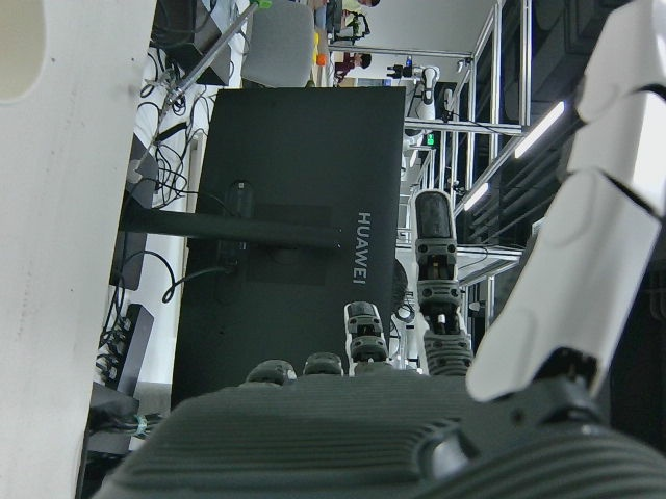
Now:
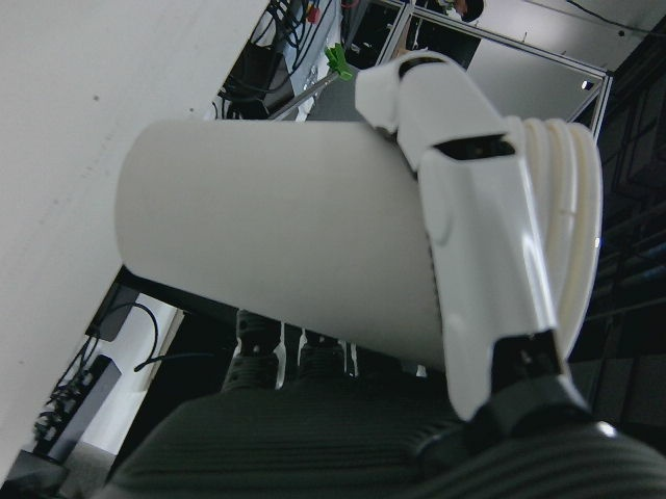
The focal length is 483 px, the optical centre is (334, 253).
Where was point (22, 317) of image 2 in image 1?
[71, 238]
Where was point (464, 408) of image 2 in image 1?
on the gripper
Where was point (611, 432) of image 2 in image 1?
on the gripper
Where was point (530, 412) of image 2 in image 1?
on the gripper
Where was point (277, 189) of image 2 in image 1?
out of view
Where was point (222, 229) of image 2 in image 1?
out of view
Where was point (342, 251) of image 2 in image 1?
out of view
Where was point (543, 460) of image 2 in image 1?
on the gripper
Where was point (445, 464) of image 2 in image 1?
on the gripper
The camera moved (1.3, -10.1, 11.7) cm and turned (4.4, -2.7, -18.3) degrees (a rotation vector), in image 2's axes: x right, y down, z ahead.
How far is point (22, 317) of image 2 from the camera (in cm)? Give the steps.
Same point in image 1: (71, 238)
Lens distortion: small
Without the rotation = (71, 238) rotated by (-4.4, 2.7, 18.3) degrees = (112, 198)
Parallax in y = 198 - 317 = -119 px
Pixels from centre = 198 - 253 = -55 px
Depth = (focal length * move down - pixels from centre * move ahead) / parallax = (483 * (-10.1) - (-55) * 11.7) / (-119) = (-4878.3 - (-643.5)) / (-119) = -4234.8 / (-119) = 35.6 cm
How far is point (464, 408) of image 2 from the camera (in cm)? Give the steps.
Same point in image 1: it moves with the camera, so can't triangulate
Depth ~ 8.0 cm
